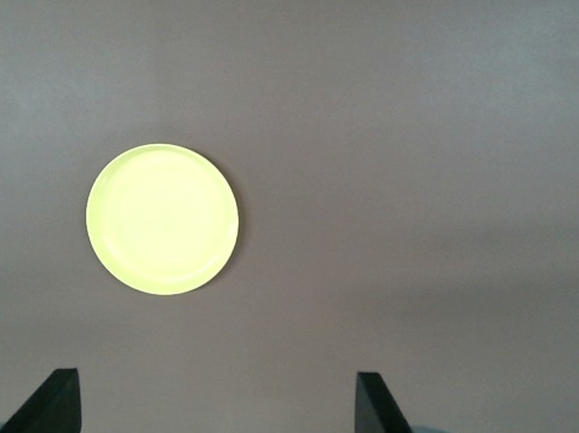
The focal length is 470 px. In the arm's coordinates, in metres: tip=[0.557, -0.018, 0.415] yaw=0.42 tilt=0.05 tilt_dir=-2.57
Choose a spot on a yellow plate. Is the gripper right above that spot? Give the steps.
Yellow plate: pixel (162, 223)
Spot straight below the gripper: (259, 220)
Error right in the picture ≈ -0.117 m
Error up in the picture ≈ -0.002 m
Picture right, in the arm's axes = (cos(yaw), sin(yaw)) = (cos(0.42), sin(0.42)) = (0.913, 0.408)
Picture up, in the arm's axes = (-sin(yaw), cos(yaw)) = (-0.408, 0.913)
Move = error right · picture right + error up · picture up = -0.117 · (0.913, 0.408) + (-0.002) · (-0.408, 0.913) = (-0.106, -0.050) m
Target = tip + move = (0.557, -0.018) + (-0.106, -0.050) = (0.451, -0.068) m
Distance to move = √((-0.106)² + (-0.050)²) = 0.117 m
Lined up (within 0.02 m)? 0.117 ≥ 0.02, so no
